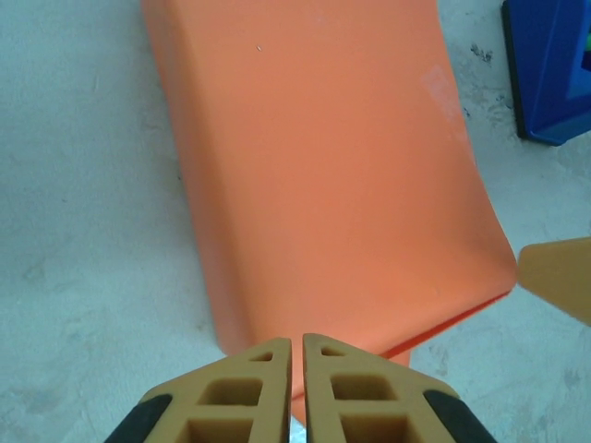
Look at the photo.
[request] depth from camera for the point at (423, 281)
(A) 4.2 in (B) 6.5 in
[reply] B
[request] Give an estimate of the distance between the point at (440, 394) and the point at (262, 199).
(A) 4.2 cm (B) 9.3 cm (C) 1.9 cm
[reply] B
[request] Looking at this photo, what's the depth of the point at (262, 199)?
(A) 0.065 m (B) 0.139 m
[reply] B
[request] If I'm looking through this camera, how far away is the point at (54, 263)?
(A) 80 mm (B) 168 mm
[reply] B
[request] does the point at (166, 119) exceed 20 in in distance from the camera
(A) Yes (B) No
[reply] B
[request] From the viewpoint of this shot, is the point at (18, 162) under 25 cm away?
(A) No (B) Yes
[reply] B
